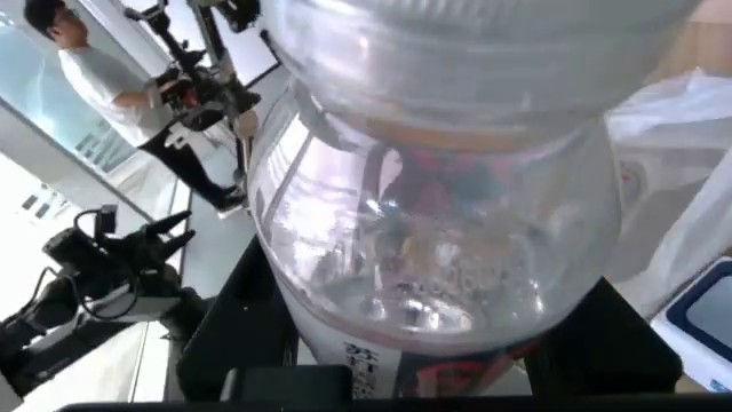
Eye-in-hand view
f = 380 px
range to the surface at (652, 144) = 0.434 metres
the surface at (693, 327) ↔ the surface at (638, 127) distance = 0.234 metres
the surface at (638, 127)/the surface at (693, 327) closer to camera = the surface at (693, 327)
